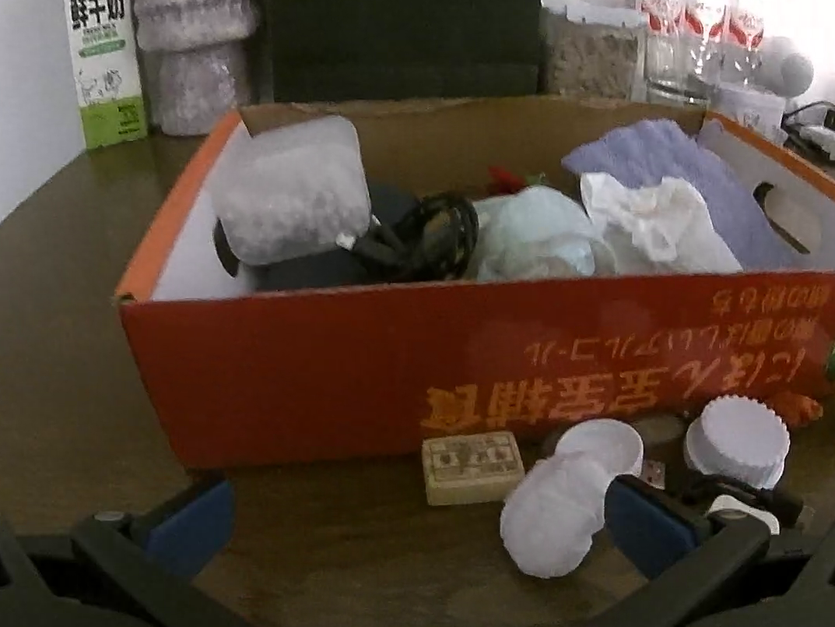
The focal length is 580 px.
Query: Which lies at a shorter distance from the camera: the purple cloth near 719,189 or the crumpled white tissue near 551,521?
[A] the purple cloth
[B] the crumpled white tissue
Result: [B] the crumpled white tissue
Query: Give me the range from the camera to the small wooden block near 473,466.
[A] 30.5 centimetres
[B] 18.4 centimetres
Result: [B] 18.4 centimetres
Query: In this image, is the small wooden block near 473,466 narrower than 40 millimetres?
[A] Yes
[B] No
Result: [A] Yes
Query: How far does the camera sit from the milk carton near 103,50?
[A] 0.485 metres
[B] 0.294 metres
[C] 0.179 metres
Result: [A] 0.485 metres
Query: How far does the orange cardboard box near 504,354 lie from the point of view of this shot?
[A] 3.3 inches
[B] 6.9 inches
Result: [B] 6.9 inches
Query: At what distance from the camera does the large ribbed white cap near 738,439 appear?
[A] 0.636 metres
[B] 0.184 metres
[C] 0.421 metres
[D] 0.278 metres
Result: [B] 0.184 metres
